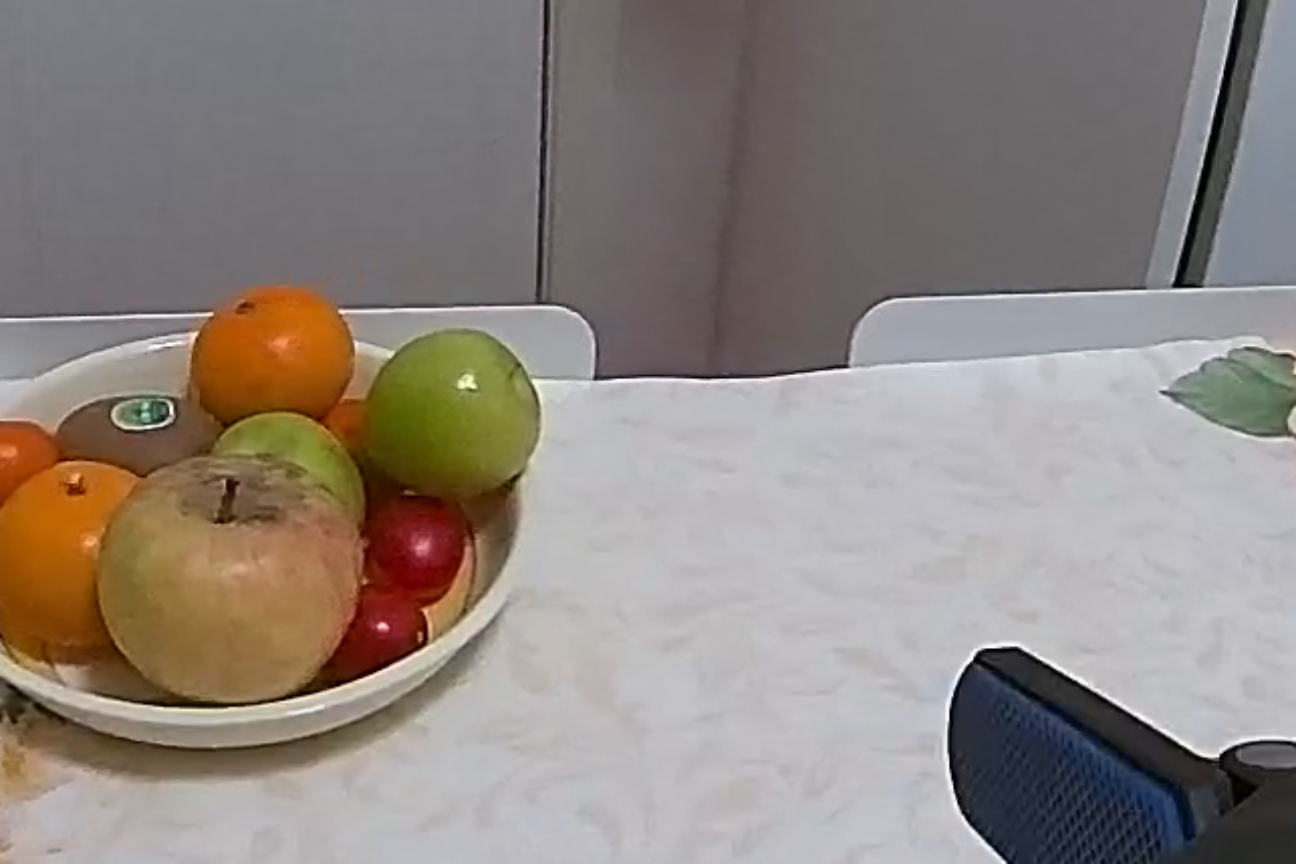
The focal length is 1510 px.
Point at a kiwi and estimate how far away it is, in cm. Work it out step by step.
Pixel: (144, 419)
Opposite edges: (58, 449), (214, 423)
Size in the image = √((214 − 58)² + (449 − 423)²) = 158 px
Actual size ≈ 5.3 cm
Distance from the camera = focal length × actual size / size in the image = 1510 × 5.3 / 158 = 50.7 cm
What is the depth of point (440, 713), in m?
0.436
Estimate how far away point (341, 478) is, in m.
0.459
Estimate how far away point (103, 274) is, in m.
1.514
